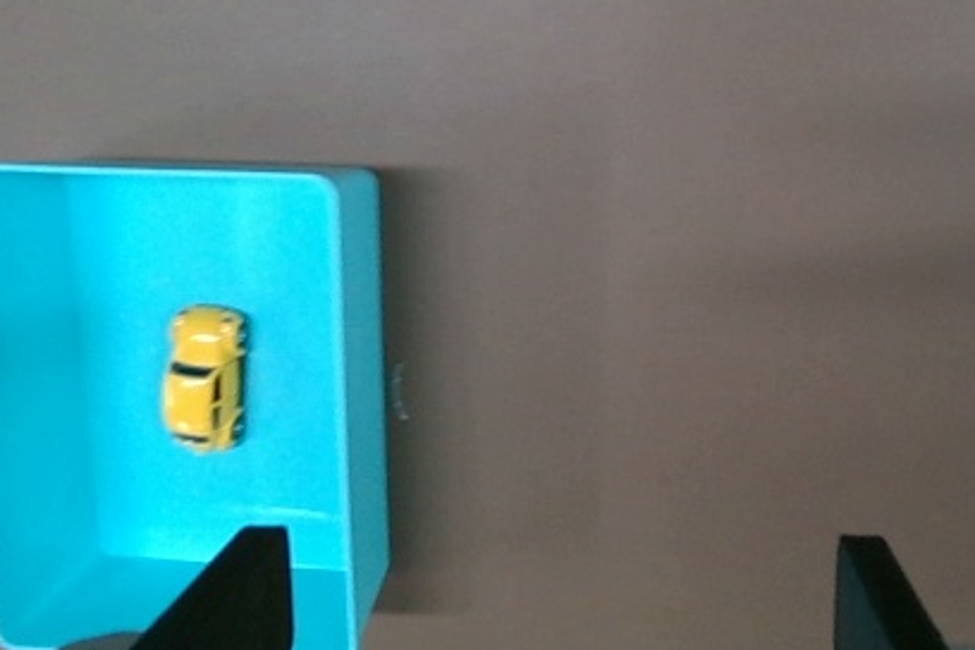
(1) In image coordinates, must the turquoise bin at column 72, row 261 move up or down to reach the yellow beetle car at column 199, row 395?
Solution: down
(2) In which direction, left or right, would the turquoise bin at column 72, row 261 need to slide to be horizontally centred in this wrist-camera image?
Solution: right
